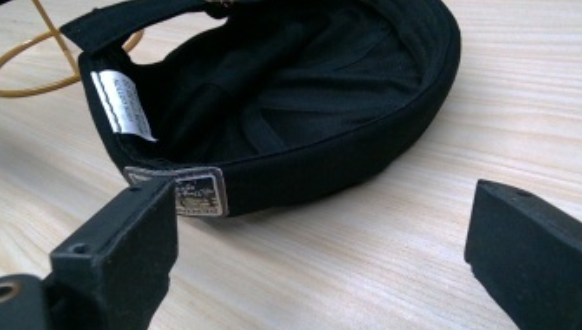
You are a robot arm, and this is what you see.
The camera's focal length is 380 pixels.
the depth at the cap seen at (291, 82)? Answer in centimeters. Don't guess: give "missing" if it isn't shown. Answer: 25.1
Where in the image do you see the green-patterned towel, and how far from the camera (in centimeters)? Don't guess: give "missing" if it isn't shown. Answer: missing
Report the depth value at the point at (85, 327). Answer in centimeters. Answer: 6.2
